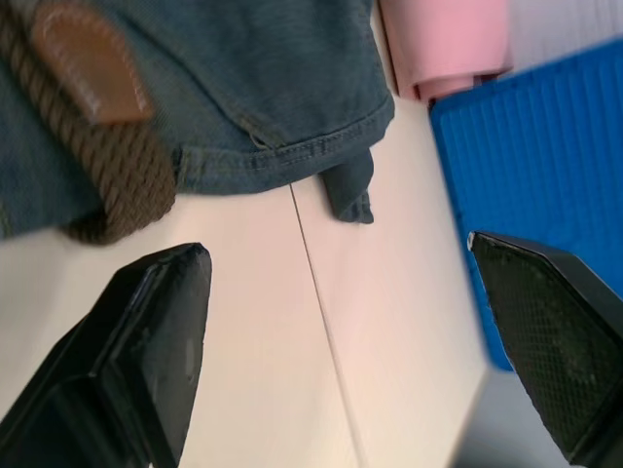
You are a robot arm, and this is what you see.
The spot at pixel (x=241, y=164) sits 20.0 cm from the camera.
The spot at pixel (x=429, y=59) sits 46.2 cm from the camera.
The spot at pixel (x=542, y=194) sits 48.9 cm from the camera.
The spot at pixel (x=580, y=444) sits 6.3 cm from the camera.
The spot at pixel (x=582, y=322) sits 6.1 cm from the camera.
